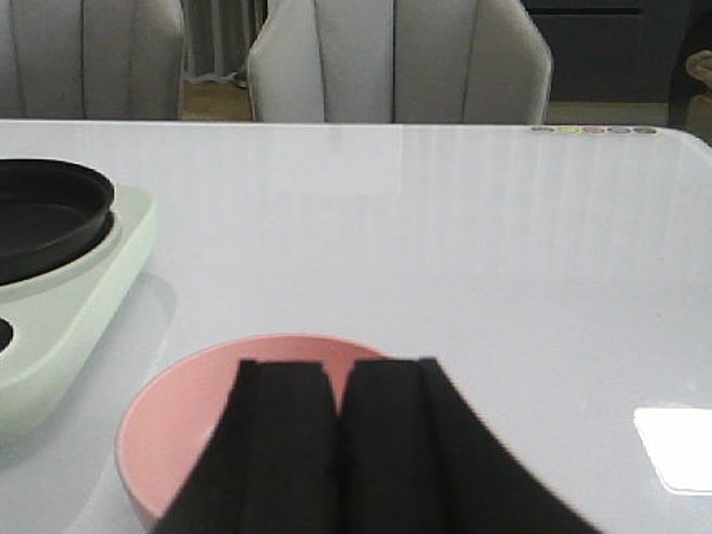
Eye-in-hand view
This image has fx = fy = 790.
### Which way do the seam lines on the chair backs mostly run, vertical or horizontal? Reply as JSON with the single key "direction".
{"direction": "vertical"}

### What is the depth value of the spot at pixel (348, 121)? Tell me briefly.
Along the camera's viewing axis, the spot at pixel (348, 121) is 131.8 centimeters out.

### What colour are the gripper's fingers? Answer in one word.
Black

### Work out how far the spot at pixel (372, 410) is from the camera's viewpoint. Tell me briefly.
The distance from the camera to the spot at pixel (372, 410) is 10.4 centimeters.

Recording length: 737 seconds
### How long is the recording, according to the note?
737 seconds

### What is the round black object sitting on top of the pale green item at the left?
A black pan

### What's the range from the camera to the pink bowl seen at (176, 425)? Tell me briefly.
Along the camera's viewing axis, the pink bowl seen at (176, 425) is 36.2 centimeters out.

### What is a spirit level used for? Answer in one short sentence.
It is used to check whether a surface is level or upright.

